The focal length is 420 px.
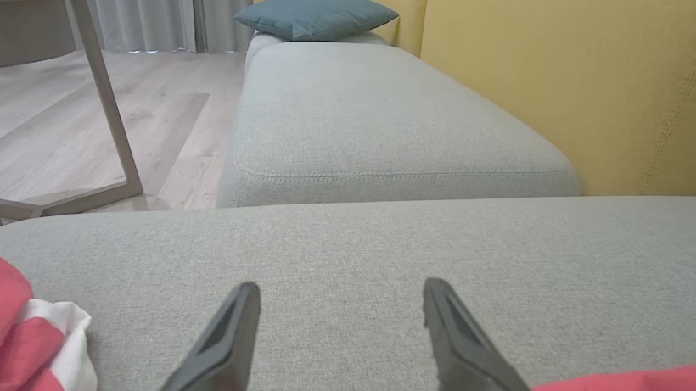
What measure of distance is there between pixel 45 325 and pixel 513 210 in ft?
1.296

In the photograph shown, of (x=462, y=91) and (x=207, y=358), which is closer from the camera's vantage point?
(x=207, y=358)

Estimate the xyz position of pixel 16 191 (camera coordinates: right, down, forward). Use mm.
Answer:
(-996, -16, 1214)

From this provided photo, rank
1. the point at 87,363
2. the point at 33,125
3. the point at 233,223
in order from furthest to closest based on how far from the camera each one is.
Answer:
the point at 33,125, the point at 233,223, the point at 87,363

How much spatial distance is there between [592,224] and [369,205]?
21.2cm

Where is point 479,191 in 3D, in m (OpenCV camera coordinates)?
(0.191, -0.005, 0.613)

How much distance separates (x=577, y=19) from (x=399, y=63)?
51.9 centimetres

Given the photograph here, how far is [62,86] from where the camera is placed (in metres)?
2.375

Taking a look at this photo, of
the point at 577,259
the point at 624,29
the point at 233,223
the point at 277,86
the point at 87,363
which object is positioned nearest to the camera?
the point at 87,363

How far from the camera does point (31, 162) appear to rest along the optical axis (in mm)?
1400

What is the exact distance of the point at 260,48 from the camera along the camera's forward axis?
5.318ft

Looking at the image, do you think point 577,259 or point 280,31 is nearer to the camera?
point 577,259

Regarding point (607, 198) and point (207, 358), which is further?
point (607, 198)

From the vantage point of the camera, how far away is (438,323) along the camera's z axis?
0.090 metres

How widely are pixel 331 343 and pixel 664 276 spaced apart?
261 mm

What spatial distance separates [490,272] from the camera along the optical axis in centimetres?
30.6

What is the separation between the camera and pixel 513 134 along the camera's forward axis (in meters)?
0.718

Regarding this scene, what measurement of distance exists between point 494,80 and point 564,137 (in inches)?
12.28

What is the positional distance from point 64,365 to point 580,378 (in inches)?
10.37

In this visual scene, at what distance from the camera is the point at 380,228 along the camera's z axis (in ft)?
1.228

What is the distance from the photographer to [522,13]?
920mm

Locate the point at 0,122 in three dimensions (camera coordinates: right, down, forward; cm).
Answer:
(-150.0, -31.9, 177.4)

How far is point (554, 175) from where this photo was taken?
0.650 metres
